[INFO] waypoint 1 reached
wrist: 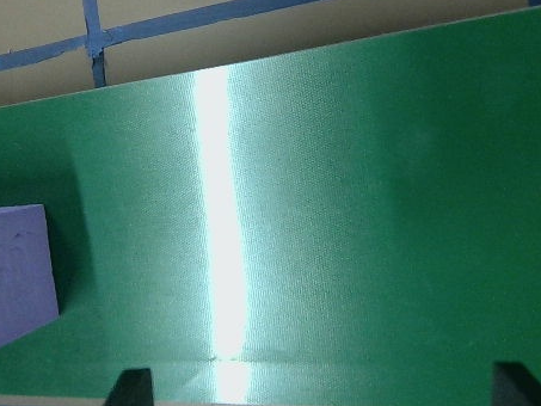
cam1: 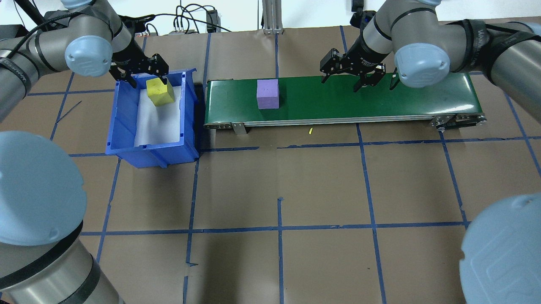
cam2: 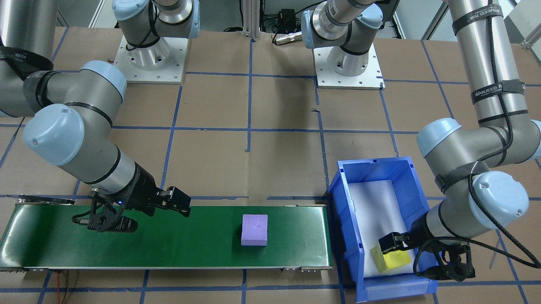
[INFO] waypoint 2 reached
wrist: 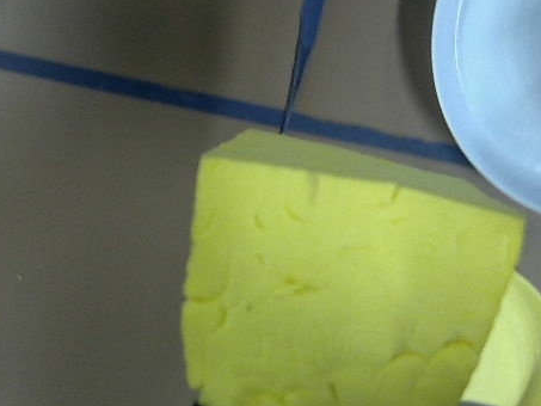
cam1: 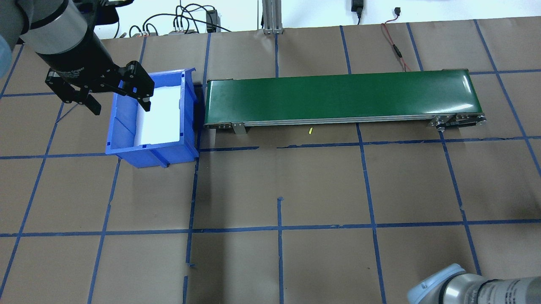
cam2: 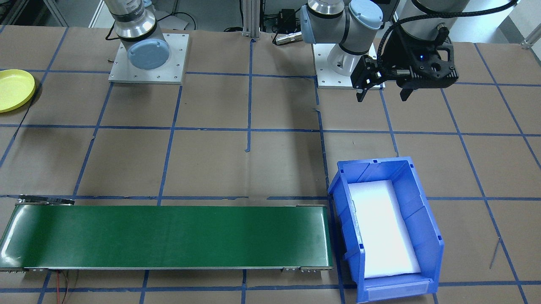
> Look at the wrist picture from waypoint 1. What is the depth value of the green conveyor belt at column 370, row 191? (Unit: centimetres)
About 21.8 cm.
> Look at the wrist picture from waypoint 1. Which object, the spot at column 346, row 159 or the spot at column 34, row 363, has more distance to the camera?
The spot at column 34, row 363.
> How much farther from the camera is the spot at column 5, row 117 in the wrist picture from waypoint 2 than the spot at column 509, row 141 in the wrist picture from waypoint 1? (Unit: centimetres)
9.7 cm.
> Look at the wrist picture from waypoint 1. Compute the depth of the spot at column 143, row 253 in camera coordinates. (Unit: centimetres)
About 25.8 cm.
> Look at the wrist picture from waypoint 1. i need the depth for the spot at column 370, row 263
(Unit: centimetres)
About 22.2 cm.
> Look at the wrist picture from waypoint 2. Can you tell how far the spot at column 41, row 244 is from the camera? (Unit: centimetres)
About 32.3 cm.
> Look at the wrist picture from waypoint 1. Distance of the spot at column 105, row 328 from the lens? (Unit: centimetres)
About 27.1 cm.
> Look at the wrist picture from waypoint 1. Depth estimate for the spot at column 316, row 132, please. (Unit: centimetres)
About 22.1 cm.
